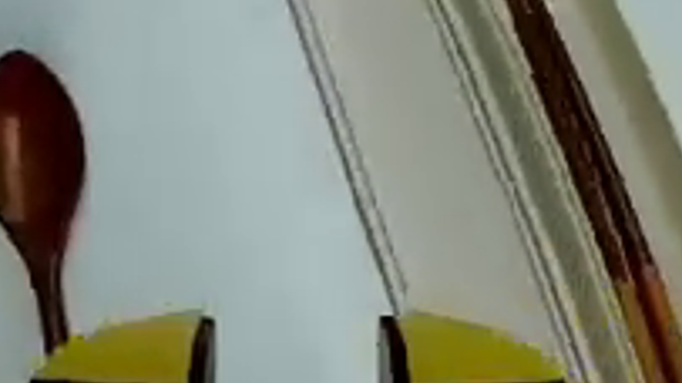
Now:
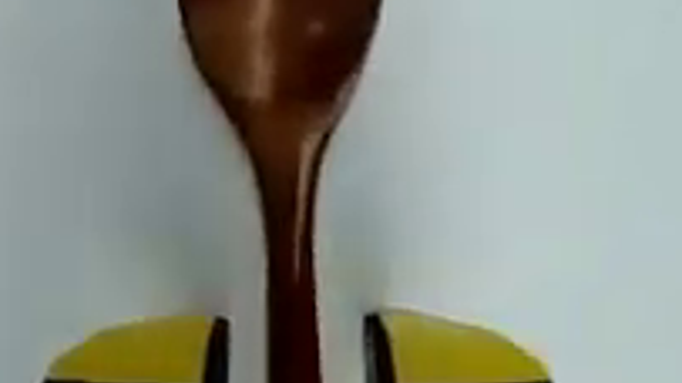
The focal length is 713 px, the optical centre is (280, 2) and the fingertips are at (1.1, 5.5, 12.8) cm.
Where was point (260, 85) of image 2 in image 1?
[18, 216]
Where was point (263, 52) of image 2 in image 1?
[23, 201]
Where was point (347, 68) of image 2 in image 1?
[69, 211]
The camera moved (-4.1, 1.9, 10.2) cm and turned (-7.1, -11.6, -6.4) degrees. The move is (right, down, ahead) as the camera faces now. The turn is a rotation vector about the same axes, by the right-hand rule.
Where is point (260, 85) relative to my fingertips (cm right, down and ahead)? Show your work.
In image 1: (18, 216)
Lens distortion: too large to triangulate
Depth ≈ 13.5 cm
Right of the camera = (x - centre x) * depth / focal length = (260 - 280) * 13.5 / 713 = -0.4 cm
Down from the camera = (y - centre y) * depth / focal length = (85 - 2) * 13.5 / 713 = 1.6 cm
Offset = (right, down, depth) - fingertips = (-0.4, 1.6, 13.5) - (1.1, 5.5, 12.8) = (-1.5, -3.9, 0.7) cm
If I closed now, would that point be between the fingertips? no
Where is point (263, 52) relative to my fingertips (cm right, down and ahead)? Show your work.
In image 1: (23, 201)
Lens distortion: too large to triangulate
Depth ≈ 13.7 cm
Right of the camera = (x - centre x) * depth / focal length = (263 - 280) * 13.7 / 713 = -0.3 cm
Down from the camera = (y - centre y) * depth / focal length = (52 - 2) * 13.7 / 713 = 1.0 cm
Offset = (right, down, depth) - fingertips = (-0.3, 1.0, 13.7) - (1.1, 5.5, 12.8) = (-1.4, -4.5, 0.9) cm
If I closed now, would that point be between the fingertips? no
